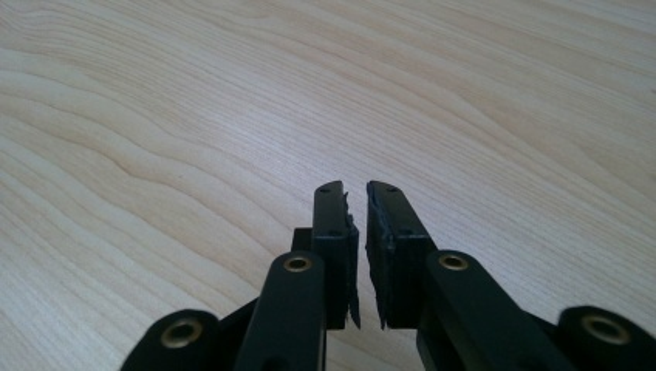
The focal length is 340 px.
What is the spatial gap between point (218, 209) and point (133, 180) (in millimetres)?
45

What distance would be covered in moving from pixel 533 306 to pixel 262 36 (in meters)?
0.195

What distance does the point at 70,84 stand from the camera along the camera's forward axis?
0.614 ft

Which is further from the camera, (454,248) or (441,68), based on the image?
(441,68)

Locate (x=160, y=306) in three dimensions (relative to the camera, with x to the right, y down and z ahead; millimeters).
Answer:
(-64, 47, 129)

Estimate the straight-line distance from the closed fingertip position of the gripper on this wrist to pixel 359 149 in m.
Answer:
0.057

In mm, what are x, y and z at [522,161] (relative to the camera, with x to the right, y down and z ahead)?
(92, -12, 157)

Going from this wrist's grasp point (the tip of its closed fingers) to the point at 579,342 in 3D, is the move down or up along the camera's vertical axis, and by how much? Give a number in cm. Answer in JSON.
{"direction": "down", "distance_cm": 1.7}

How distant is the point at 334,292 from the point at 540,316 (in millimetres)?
95

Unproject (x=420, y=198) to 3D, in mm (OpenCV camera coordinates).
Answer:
(41, 5, 149)

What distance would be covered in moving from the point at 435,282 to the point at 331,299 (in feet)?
0.080

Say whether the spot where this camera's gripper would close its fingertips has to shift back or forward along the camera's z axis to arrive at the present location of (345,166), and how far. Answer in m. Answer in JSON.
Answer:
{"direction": "forward", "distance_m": 0.046}

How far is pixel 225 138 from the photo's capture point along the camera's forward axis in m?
0.167

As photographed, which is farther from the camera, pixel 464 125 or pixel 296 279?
pixel 464 125

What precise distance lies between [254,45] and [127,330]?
0.523 feet

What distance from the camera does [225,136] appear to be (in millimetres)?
167

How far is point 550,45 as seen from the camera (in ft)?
0.635

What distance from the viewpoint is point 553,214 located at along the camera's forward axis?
14.4cm

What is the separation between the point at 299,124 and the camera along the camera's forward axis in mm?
170

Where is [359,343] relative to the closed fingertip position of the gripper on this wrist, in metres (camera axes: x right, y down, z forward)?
(0.003, 0.049, 0.009)

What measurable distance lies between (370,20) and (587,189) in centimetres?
14.9

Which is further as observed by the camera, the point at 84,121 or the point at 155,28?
the point at 155,28

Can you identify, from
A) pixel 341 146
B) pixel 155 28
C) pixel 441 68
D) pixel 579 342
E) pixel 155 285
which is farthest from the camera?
pixel 155 28

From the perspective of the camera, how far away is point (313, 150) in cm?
16.2

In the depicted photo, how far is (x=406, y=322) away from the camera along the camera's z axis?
77 mm

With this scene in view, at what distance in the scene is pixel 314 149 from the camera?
163mm

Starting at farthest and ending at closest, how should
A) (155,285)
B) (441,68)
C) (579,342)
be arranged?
(441,68) > (155,285) > (579,342)
